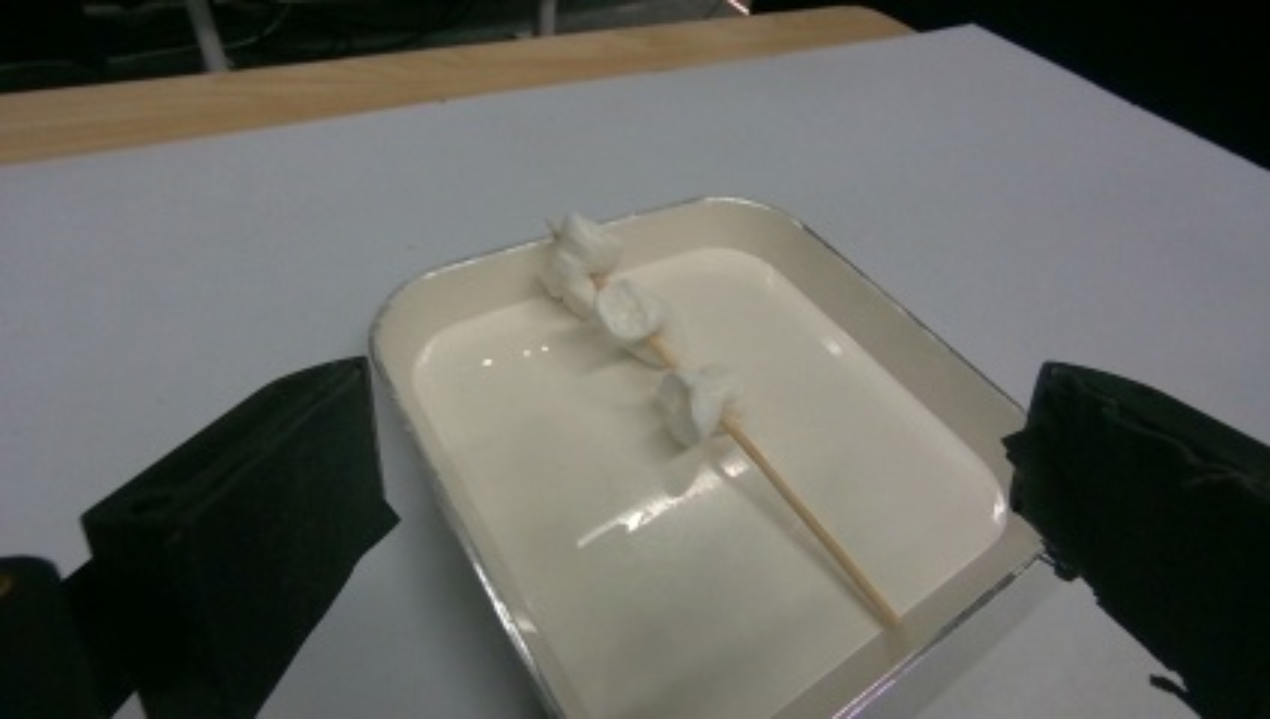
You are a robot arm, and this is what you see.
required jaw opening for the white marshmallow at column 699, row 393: 23 mm
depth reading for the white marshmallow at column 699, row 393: 168 mm
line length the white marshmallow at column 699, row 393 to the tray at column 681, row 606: 52 mm
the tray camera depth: 148 mm
